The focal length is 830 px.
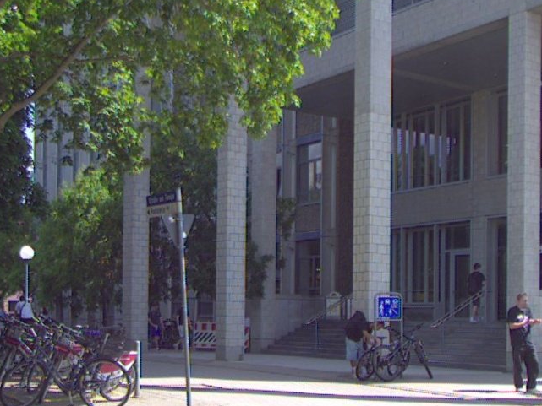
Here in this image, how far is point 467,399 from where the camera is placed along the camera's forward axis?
14.0 meters

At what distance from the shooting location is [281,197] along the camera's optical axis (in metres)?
33.1

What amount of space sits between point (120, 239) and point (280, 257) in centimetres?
1214

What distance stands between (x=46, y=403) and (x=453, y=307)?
23.1m

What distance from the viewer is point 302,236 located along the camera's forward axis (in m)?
39.2

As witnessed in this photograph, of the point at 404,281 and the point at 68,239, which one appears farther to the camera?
the point at 68,239

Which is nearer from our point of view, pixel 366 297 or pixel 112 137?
pixel 112 137

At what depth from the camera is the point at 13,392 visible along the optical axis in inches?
447

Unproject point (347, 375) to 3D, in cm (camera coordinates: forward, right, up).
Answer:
(1744, 156, -346)

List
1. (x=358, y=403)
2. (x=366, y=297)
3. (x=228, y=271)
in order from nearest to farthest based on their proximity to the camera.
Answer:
1. (x=358, y=403)
2. (x=366, y=297)
3. (x=228, y=271)

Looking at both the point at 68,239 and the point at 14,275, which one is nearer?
the point at 68,239

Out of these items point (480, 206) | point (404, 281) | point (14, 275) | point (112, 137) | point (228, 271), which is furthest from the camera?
point (14, 275)

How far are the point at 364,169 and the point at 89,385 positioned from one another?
10101 mm

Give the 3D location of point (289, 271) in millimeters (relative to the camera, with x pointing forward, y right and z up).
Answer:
(38717, 803, -3037)

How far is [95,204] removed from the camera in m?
33.3

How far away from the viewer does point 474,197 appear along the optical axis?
98.9ft

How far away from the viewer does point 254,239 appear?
30870mm

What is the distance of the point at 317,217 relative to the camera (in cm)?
3657

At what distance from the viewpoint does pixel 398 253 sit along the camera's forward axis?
32773 mm

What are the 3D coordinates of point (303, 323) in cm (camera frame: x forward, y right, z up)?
(3087, 118, -430)

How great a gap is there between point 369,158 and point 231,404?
893 centimetres

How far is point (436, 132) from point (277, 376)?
17.6 m

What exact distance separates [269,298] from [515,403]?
57.6 feet
